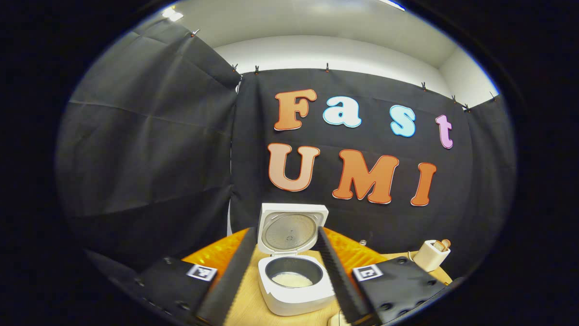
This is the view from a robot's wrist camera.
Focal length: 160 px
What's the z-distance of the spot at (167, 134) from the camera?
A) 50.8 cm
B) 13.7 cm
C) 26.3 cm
A
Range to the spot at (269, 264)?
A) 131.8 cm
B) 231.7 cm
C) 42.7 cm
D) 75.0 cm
C
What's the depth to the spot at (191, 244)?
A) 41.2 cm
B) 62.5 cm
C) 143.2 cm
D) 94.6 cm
B
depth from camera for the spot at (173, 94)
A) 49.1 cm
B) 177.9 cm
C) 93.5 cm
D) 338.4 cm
A
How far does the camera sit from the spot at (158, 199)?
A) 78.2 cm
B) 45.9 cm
B
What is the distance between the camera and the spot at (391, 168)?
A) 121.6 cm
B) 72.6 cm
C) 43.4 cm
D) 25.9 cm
B
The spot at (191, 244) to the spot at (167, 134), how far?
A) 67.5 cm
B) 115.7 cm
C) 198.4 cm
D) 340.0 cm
A
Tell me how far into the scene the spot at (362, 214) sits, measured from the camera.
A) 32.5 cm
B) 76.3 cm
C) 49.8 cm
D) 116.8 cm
B
